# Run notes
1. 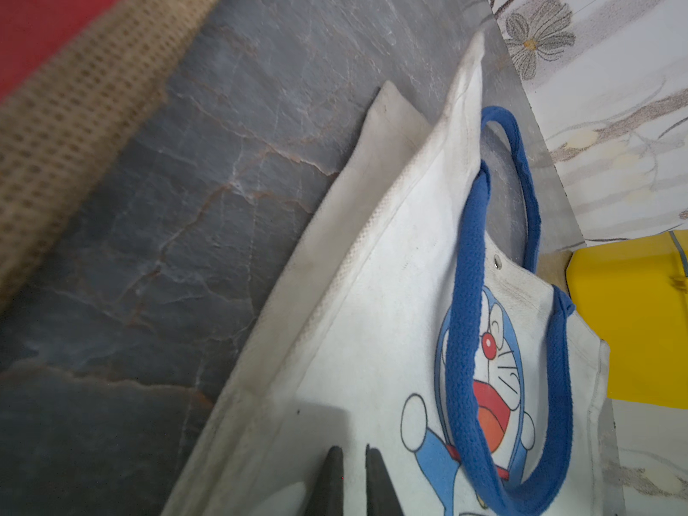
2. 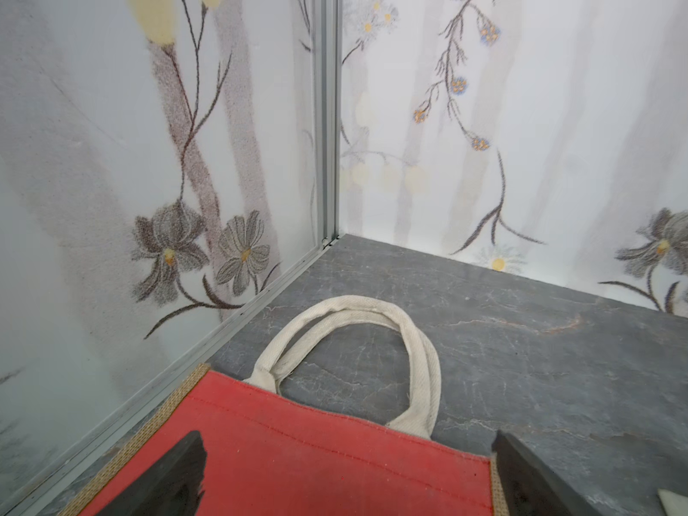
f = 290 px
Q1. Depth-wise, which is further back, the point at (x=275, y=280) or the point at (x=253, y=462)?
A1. the point at (x=275, y=280)

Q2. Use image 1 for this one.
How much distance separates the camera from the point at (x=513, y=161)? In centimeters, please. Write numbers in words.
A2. twenty-nine centimetres

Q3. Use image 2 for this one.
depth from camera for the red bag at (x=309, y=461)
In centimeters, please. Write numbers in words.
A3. eighteen centimetres

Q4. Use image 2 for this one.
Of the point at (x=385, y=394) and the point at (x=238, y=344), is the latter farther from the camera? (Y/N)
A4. Y

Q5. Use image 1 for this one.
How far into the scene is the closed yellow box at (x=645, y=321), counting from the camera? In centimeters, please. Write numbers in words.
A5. thirty-five centimetres

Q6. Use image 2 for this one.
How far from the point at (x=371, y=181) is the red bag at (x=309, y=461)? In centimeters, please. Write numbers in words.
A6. forty centimetres

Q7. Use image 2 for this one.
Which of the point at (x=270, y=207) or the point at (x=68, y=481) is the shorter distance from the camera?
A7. the point at (x=68, y=481)

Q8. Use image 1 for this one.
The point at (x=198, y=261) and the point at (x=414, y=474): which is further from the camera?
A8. the point at (x=414, y=474)

